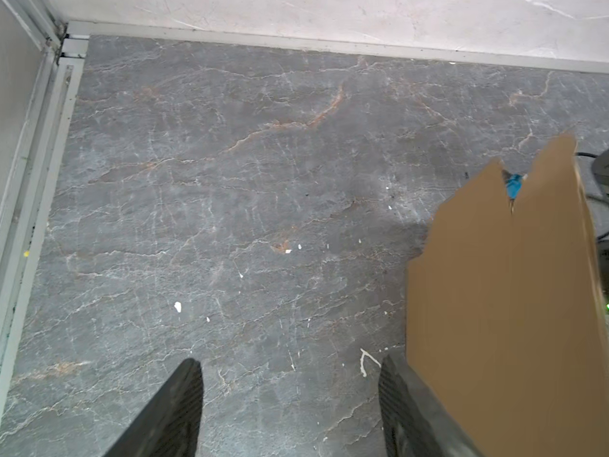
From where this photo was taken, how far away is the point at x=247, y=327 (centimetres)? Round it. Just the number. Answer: 35
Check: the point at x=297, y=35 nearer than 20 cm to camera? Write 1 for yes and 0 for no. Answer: 0
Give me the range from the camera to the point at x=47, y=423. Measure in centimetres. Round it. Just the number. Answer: 31
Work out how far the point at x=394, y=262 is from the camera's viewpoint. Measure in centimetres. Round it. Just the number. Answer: 39
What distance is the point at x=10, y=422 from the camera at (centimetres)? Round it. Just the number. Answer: 31
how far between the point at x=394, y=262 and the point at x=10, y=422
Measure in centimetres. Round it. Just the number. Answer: 41
